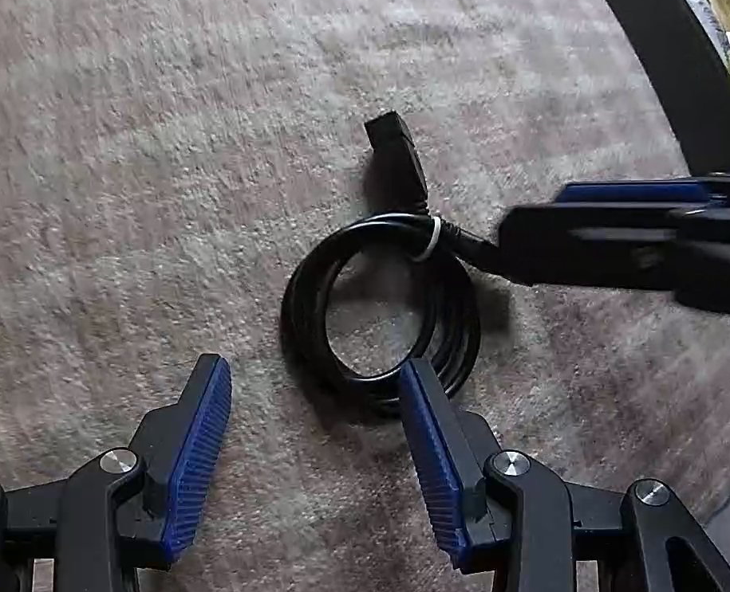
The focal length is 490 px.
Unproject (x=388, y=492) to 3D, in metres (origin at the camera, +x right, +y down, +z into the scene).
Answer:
(0.008, 0.057, 0.134)

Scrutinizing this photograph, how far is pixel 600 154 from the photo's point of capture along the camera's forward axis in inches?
7.75

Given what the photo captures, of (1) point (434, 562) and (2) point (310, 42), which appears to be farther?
(2) point (310, 42)

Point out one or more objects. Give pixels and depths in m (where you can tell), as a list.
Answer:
- rug [72, 172]: 0.122 m
- coiled cable [380, 312]
- container [679, 45]: 0.210 m

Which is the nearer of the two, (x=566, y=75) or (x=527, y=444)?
(x=527, y=444)

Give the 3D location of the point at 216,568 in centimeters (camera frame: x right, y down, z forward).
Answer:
(-3.7, 7.5, 11.4)

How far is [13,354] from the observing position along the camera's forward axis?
106mm

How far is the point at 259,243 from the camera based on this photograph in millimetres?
137

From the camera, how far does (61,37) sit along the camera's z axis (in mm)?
127

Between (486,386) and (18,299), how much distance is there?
14.1 cm

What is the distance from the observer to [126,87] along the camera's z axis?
132mm

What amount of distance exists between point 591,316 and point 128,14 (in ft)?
0.671

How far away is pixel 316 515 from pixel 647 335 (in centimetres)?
15.0

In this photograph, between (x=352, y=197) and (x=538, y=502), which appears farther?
(x=352, y=197)

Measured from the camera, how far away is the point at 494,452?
89 mm

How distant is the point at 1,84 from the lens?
0.117 metres

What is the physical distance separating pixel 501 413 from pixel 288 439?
0.224 feet

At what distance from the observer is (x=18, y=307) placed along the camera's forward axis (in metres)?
0.109
